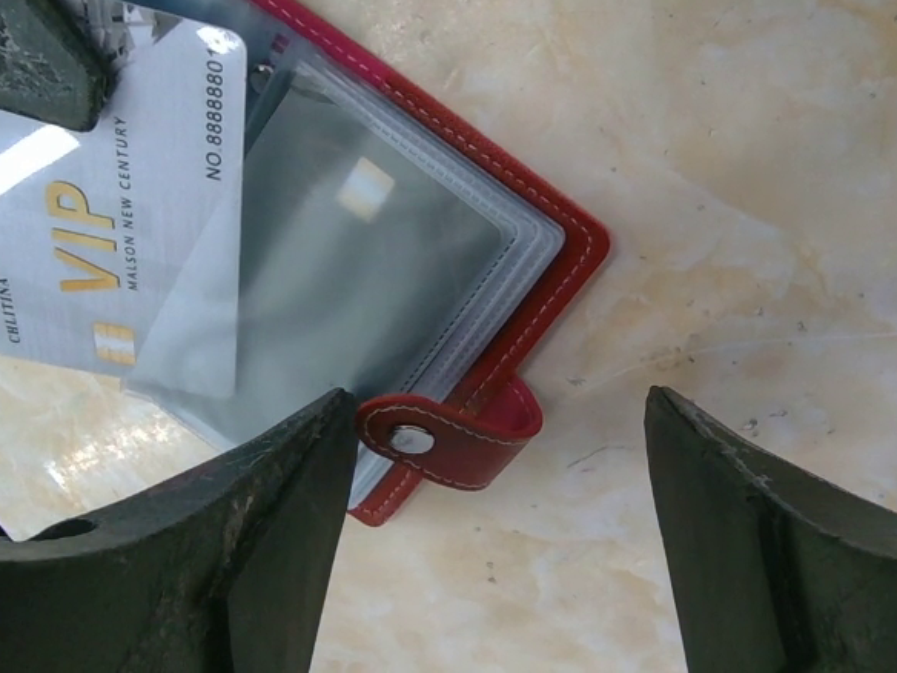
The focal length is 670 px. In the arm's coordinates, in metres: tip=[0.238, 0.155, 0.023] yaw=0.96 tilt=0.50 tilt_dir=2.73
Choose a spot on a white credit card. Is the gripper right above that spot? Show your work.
White credit card: pixel (99, 212)
Going straight down, the gripper lands at: (500, 400)
Offset right in the picture ≈ -0.076 m
Offset up in the picture ≈ 0.043 m
Picture right, in the arm's axes = (cos(yaw), sin(yaw)) = (cos(0.96), sin(0.96)) = (0.574, 0.819)
Picture up, in the arm's axes = (-sin(yaw), cos(yaw)) = (-0.819, 0.574)
Move = offset right × picture right + offset up × picture up = -0.076 × (0.574, 0.819) + 0.043 × (-0.819, 0.574) = (-0.079, -0.038) m
Goal = tip + move = (0.238, 0.155) + (-0.079, -0.038) = (0.159, 0.117) m
Length of the move = √((-0.079)² + (-0.038)²) = 0.088 m
Lined up (within 0.02 m)? 0.088 ≥ 0.02, so no
